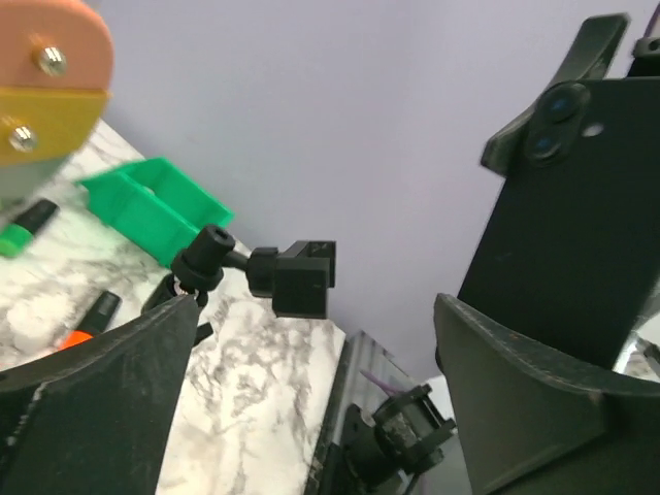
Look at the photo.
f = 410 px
the black slab-shaped phone distance along gripper axis (m): 0.02
sideways alignment to the green-capped black marker at pixel (26,226) (m; positive means right): -0.32
the orange-capped black marker at pixel (97,319) side relative to gripper (left/right): left
forward fingertip travel left to the green-capped black marker at pixel (26,226) (m): 0.22
